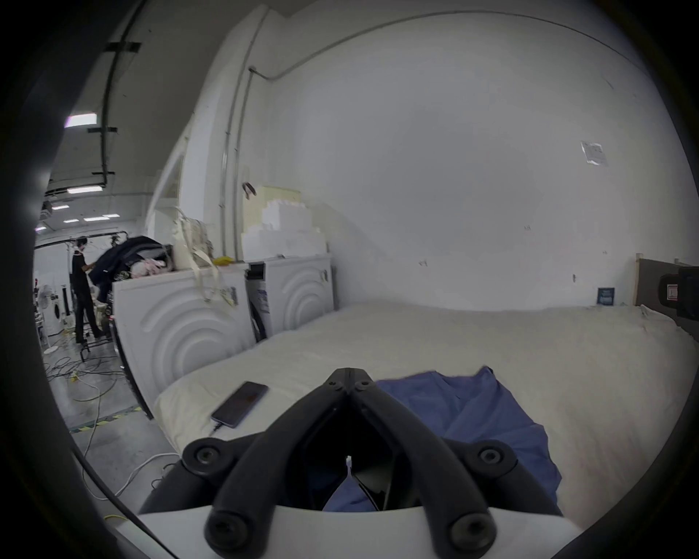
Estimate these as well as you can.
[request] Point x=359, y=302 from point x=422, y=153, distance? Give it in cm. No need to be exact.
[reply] 105 cm
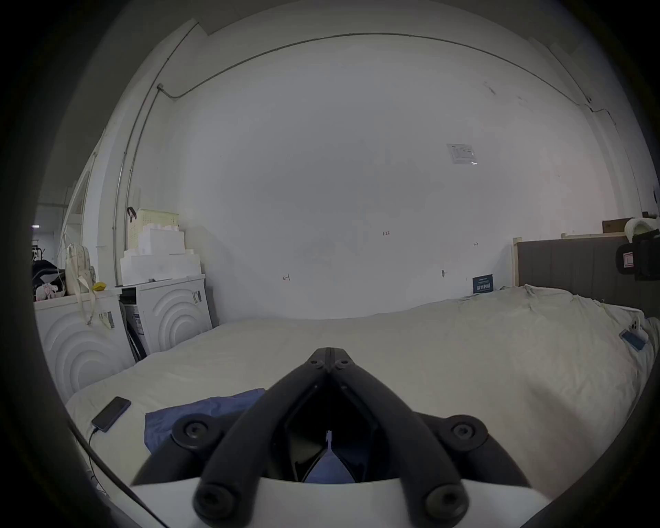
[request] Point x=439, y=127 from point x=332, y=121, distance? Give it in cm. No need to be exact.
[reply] 78 cm
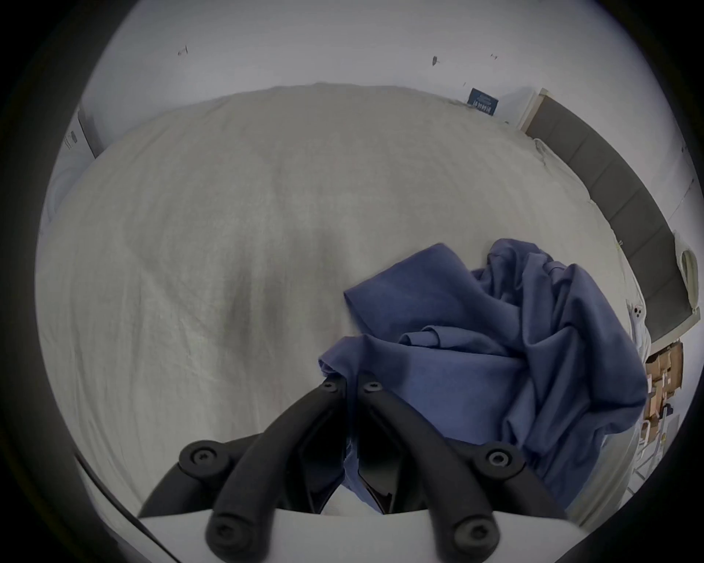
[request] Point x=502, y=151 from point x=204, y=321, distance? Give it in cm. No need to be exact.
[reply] 65 cm
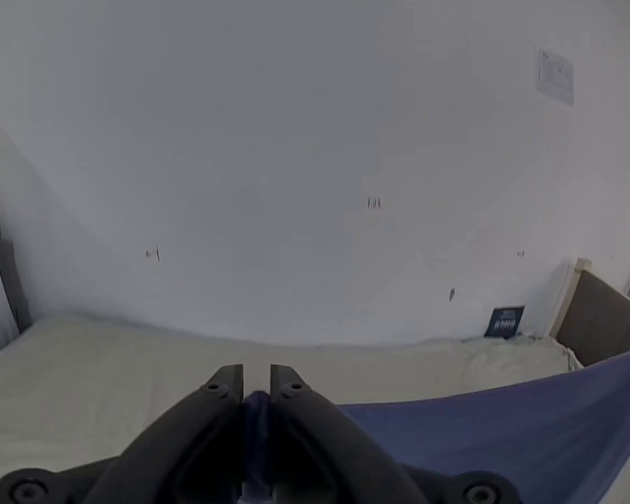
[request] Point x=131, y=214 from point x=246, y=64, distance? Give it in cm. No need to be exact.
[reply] 55 cm
